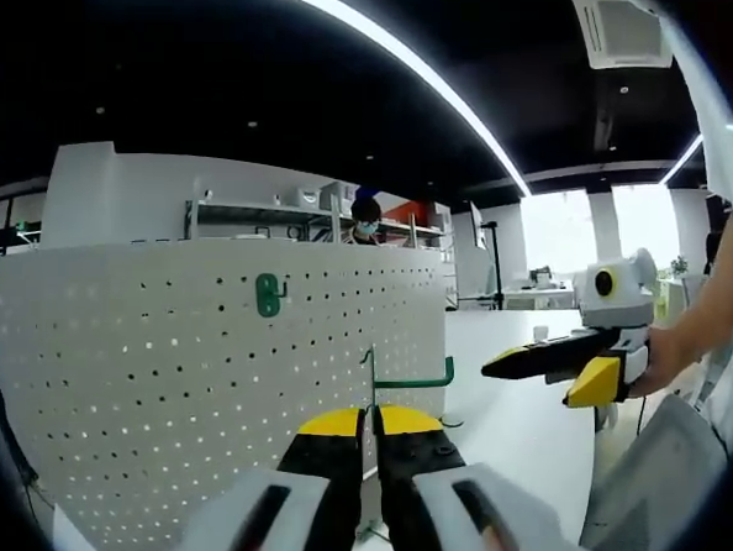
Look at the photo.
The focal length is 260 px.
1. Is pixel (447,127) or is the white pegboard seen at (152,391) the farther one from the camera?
pixel (447,127)
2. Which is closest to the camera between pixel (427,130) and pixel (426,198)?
pixel (427,130)
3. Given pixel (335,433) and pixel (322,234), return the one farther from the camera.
pixel (322,234)
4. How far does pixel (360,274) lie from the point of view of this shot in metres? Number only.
0.35
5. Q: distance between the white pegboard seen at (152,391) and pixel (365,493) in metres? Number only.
0.33
